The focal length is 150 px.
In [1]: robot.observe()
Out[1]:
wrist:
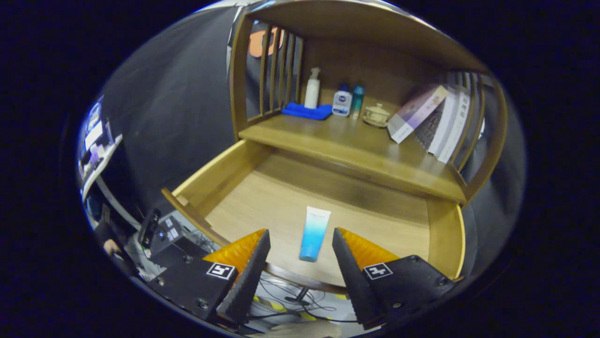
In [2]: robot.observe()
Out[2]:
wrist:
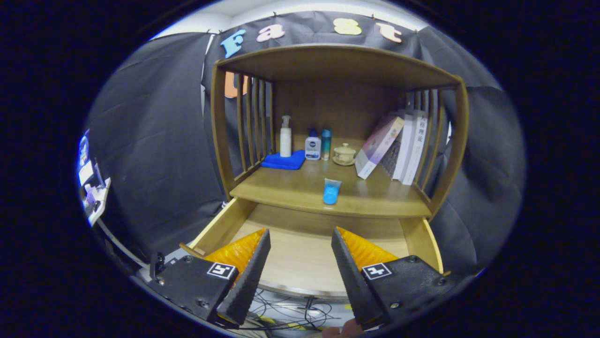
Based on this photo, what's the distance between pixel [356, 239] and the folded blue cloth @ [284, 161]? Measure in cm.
43.0
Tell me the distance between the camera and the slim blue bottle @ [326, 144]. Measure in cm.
56.7
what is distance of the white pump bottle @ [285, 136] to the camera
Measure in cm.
56.4
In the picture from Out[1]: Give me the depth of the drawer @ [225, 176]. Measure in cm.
28.7
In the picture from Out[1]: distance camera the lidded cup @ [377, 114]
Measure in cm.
39.0
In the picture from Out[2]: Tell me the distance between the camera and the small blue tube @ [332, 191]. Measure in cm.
32.4
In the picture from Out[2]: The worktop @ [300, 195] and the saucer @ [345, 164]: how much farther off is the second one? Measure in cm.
17.0
